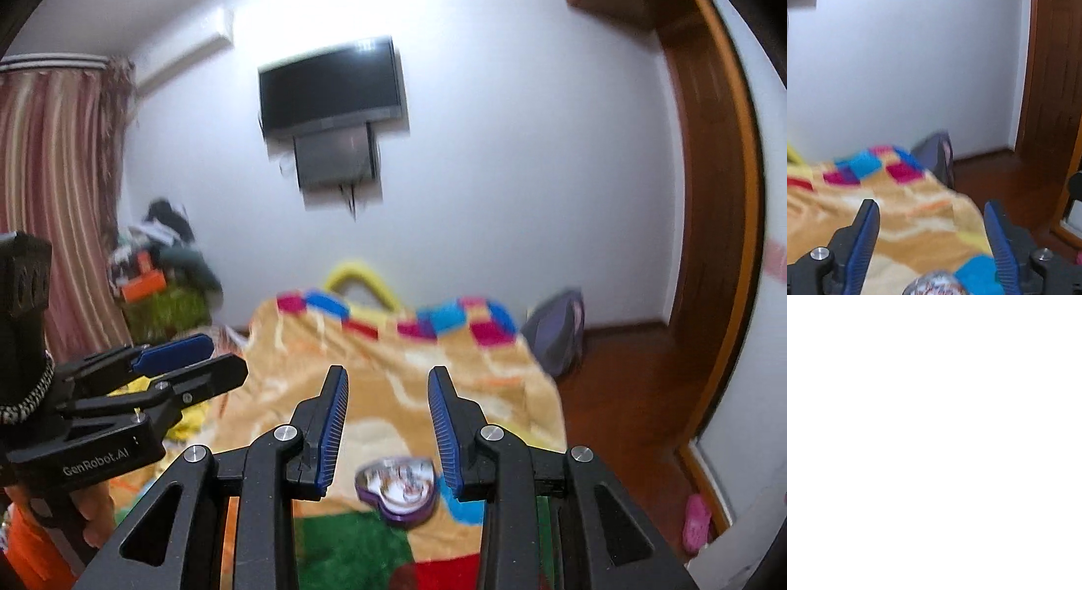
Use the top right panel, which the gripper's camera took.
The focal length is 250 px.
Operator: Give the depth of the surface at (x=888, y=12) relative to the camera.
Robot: 1369 mm.
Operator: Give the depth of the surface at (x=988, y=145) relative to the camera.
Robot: 2259 mm.
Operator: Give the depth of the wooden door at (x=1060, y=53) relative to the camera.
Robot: 1719 mm.
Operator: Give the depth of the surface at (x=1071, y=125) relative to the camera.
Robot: 1741 mm.
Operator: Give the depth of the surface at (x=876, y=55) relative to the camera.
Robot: 1434 mm.
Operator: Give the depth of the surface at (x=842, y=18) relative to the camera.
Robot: 1242 mm.
